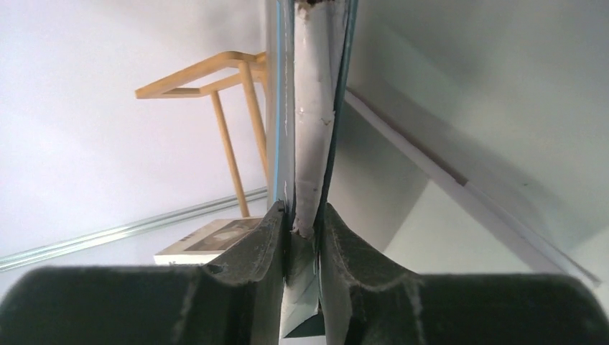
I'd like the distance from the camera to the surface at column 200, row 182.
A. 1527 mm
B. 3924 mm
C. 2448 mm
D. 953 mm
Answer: D
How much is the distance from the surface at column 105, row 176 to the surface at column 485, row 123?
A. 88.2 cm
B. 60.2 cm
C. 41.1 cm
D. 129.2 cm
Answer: A
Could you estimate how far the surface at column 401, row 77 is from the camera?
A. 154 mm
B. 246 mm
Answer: B
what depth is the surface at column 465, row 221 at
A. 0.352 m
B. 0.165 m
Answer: B
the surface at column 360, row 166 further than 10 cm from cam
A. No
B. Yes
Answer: B
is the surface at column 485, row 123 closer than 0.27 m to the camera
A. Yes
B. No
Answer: A
